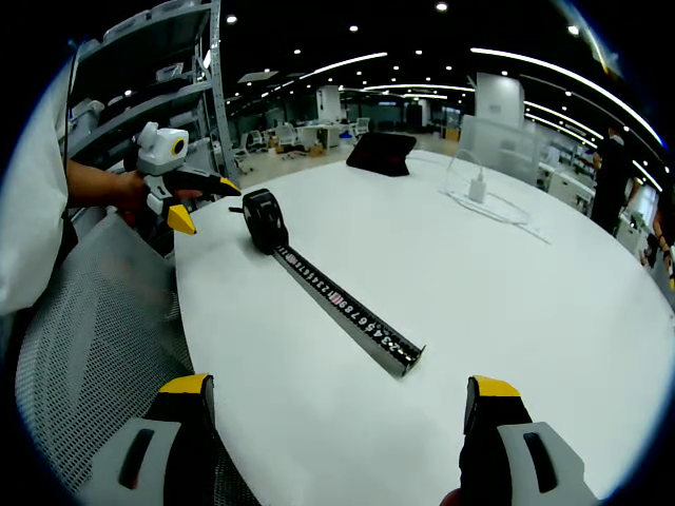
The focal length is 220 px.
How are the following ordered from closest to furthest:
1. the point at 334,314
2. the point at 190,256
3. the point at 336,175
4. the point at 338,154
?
the point at 334,314
the point at 190,256
the point at 336,175
the point at 338,154

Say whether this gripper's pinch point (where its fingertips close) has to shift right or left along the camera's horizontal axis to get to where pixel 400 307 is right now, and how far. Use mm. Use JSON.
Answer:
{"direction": "right", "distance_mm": 60}

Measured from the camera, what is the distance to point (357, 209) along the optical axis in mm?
418

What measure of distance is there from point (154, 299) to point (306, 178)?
503 millimetres

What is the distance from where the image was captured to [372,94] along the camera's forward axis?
4645mm

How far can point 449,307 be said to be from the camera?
0.737 ft

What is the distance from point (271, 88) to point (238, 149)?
2026 mm

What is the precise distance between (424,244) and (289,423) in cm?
29.0

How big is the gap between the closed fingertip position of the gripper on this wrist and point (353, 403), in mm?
55

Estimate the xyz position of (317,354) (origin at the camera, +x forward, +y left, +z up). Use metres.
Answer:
(0.193, 0.021, -0.079)

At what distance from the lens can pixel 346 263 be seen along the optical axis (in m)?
0.292

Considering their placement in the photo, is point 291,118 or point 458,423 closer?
point 458,423

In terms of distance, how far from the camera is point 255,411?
0.148m

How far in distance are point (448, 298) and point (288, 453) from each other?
22.4 cm

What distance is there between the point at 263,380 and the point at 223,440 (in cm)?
7.0

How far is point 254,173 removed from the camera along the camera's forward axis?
10.498 ft

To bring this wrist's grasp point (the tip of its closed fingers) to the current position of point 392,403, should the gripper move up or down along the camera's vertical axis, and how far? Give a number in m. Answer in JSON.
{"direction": "down", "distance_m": 0.047}

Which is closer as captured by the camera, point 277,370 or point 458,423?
point 458,423

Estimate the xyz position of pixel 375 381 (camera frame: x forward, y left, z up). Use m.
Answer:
(0.169, -0.030, -0.095)

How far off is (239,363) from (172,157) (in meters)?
0.295

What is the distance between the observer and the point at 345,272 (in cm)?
27.9

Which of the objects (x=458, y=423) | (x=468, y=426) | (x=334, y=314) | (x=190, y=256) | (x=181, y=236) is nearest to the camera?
(x=468, y=426)

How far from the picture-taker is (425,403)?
0.148 m

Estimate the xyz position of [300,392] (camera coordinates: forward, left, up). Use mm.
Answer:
(164, 34, -104)

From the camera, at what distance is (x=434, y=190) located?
1.630ft

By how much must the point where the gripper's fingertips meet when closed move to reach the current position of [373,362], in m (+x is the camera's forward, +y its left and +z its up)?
(0.058, -0.025, -0.022)

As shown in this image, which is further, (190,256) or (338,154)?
(338,154)
